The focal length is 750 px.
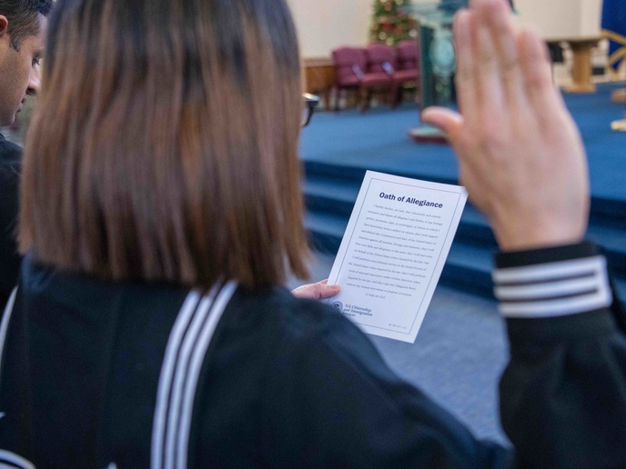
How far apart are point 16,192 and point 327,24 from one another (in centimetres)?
1075

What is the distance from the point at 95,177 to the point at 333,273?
0.50 meters

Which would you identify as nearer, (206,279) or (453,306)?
(206,279)

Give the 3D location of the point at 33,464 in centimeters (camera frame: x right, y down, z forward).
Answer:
(-29, 24, 77)

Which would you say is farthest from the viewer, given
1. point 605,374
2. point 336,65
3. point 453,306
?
point 336,65

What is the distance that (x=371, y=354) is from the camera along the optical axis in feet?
2.09

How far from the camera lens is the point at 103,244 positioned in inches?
25.8

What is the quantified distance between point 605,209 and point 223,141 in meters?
3.39

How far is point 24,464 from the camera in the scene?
2.56 ft

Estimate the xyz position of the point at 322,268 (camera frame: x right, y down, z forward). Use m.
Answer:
(0.05, 0.20, 4.33)

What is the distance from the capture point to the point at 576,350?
1.84 feet

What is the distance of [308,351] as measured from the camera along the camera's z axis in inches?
23.8

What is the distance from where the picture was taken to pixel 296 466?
0.60 meters

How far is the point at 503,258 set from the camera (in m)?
0.60

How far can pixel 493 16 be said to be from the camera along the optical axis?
59cm

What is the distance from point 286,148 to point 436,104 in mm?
5504

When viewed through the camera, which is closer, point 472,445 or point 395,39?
point 472,445

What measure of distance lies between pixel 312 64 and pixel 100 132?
9967mm

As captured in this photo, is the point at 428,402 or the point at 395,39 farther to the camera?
the point at 395,39

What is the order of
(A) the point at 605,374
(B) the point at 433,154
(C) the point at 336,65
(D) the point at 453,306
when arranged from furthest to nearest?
(C) the point at 336,65, (B) the point at 433,154, (D) the point at 453,306, (A) the point at 605,374

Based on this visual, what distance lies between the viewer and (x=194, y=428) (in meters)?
0.61

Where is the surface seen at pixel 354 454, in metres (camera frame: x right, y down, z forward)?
(0.03, 0.17, 0.59)

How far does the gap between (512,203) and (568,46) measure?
10.5m
